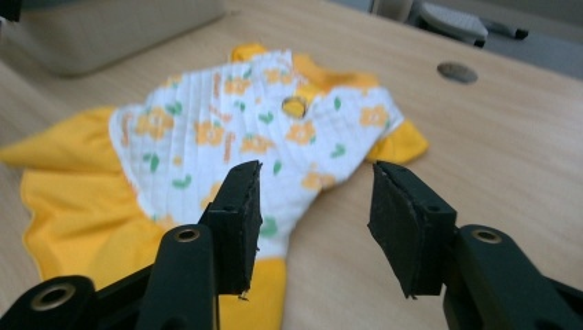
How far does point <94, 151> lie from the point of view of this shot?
Approximately 23.4 centimeters.

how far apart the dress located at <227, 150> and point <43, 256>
Approximately 14.1 centimeters.

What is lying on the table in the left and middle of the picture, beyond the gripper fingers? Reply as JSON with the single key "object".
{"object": "small yellow and white floral garment"}

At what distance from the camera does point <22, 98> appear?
Approximately 30.7 centimeters.

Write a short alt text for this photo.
Black gripper fingers facing a small floral garment on a wooden table

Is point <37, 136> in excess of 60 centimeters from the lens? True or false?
False.

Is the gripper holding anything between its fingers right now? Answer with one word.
No

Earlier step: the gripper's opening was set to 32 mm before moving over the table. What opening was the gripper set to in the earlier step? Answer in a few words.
32 mm

